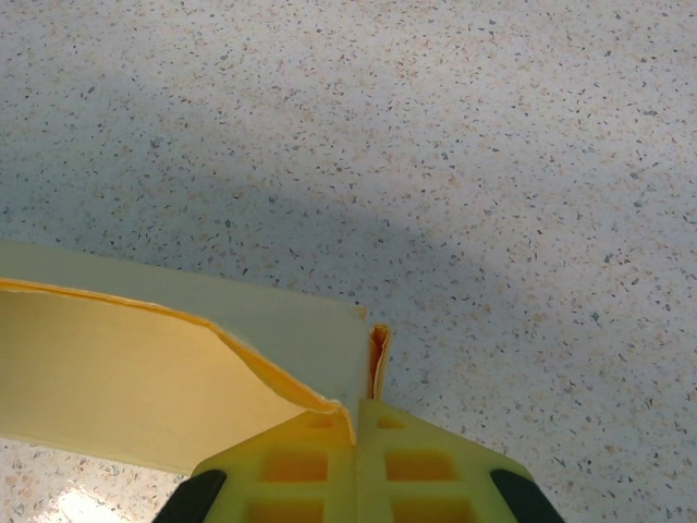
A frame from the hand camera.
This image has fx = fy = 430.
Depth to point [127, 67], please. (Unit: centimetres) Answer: 27.1 cm.
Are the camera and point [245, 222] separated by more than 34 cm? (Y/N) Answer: N.
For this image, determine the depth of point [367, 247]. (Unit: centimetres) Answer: 22.0 cm.
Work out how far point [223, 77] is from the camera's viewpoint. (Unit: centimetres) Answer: 26.3 cm.
